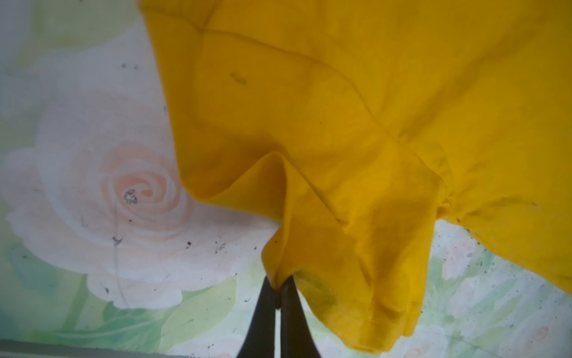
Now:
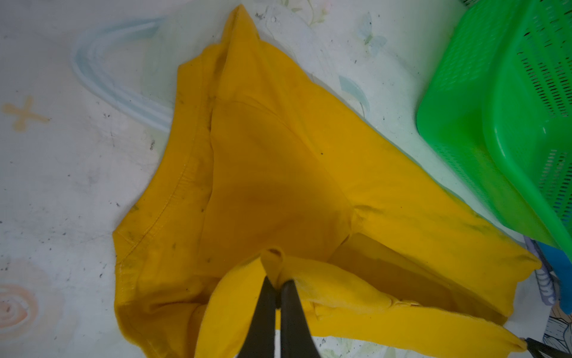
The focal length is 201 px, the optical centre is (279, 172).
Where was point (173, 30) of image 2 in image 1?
out of view
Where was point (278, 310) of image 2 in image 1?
on the gripper
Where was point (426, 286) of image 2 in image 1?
out of view
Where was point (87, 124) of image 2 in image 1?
out of view
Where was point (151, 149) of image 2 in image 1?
out of view
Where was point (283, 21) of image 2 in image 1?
out of view
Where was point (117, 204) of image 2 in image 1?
out of view
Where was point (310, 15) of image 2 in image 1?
out of view
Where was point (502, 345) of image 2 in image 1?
out of view
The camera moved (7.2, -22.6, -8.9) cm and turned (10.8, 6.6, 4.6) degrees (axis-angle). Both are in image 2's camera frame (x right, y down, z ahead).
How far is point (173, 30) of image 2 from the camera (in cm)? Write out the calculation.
In image 1: out of view, so can't triangulate
Depth ~ 16.7 cm
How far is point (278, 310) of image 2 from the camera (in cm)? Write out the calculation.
In image 1: it moves with the camera, so can't triangulate
Depth ~ 7.8 cm
